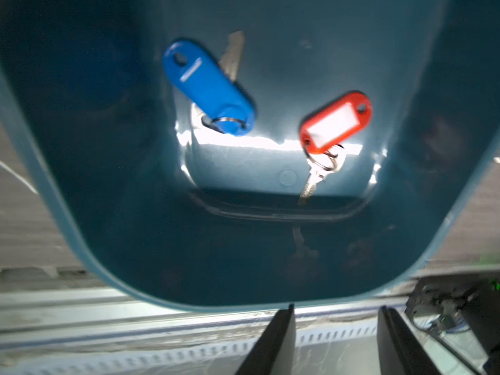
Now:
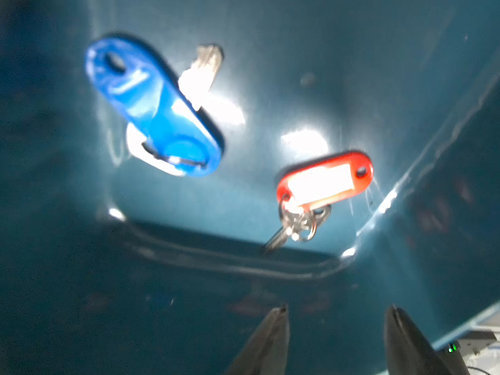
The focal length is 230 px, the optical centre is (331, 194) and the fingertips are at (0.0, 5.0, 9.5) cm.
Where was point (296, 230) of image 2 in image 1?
[322, 174]
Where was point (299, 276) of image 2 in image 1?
[332, 217]
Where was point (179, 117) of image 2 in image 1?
[223, 90]
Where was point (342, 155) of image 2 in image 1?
[343, 97]
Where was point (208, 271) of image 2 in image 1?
[260, 222]
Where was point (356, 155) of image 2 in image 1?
[354, 94]
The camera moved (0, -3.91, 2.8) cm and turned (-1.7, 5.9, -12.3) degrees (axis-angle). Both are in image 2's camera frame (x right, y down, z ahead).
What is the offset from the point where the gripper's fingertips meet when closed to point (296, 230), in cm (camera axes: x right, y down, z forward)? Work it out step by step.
Match in image 1: (322, 174)
Lens distortion: small
With the camera's turn undone = (322, 174) rotated by (1.7, -5.9, 12.3) degrees = (303, 163)
Parallax in y = 163 - 230 = -67 px
Pixels from centre = 163 - 194 = -31 px
Depth = (focal length * move down - pixels from centre * move ahead) / parallax = (230 * (-3.91) - (-31) * 2.8) / (-67) = (-899.3 - (-86.8)) / (-67) = -812.5 / (-67) = 12.1 cm
Right of the camera = (x - centre x) * depth / focal length = (296 - 331) * 12.1 / 230 = -1.8 cm
Down from the camera = (y - centre y) * depth / focal length = (230 - 194) * 12.1 / 230 = 1.9 cm
Offset = (right, down, depth) - fingertips = (-1.8, 1.9, 12.1) - (0.0, 5.0, 9.5) = (-1.8, -3.1, 2.6) cm
Between the fingers? no
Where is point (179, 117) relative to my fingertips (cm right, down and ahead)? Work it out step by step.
Match in image 1: (223, 90)
Lens distortion: small
With the camera's turn undone = (223, 90) rotated by (1.7, -5.9, 12.3) degrees = (218, 51)
Parallax in y = 51 - 117 = -66 px
Pixels from centre = 51 - 194 = -143 px
Depth = (focal length * move down - pixels from centre * move ahead) / parallax = (230 * (-3.91) - (-143) * 2.8) / (-66) = (-899.3 - (-400.4)) / (-66) = -498.9 / (-66) = 7.6 cm
Right of the camera = (x - centre x) * depth / focal length = (179 - 331) * 7.6 / 230 = -5.0 cm
Down from the camera = (y - centre y) * depth / focal length = (117 - 194) * 7.6 / 230 = -2.5 cm
Offset = (right, down, depth) - fingertips = (-5.0, -2.5, 7.6) - (0.0, 5.0, 9.5) = (-5.0, -7.5, -1.9) cm
Between the fingers? no
